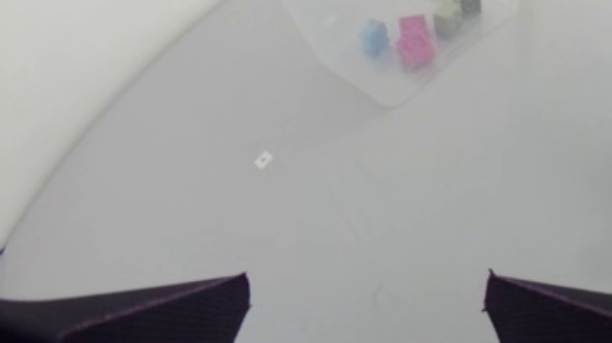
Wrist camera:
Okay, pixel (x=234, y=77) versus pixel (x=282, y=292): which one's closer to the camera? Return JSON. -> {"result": "pixel (x=282, y=292)"}
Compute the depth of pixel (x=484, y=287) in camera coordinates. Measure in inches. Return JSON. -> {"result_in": 10.0}
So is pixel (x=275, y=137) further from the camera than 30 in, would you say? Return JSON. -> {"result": false}
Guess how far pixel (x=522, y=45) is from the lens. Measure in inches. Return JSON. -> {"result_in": 14.2}
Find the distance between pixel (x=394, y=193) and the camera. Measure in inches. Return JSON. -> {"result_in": 12.8}
